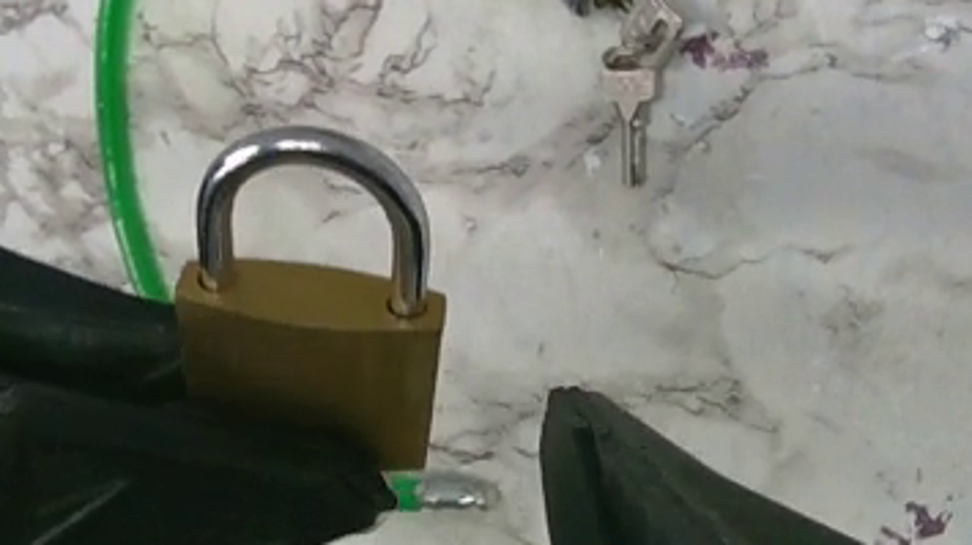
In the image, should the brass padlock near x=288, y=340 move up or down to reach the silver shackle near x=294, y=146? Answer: up
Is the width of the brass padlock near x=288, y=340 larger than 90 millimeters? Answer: No.
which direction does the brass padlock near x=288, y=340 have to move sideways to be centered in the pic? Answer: right
